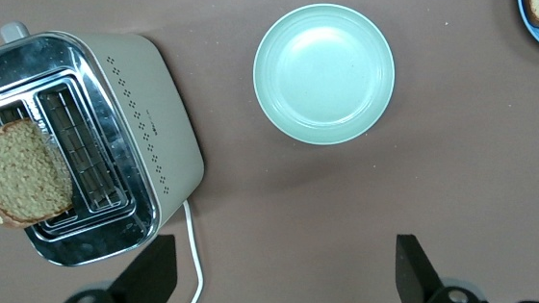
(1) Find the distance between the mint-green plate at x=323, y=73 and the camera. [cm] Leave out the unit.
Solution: 54.3
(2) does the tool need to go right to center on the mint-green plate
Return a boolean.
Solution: true
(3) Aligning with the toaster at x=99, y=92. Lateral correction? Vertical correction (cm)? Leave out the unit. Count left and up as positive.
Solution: +20.5, +5.2
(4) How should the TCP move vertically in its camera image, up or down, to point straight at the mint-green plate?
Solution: up
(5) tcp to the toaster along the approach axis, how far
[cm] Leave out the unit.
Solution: 21.7
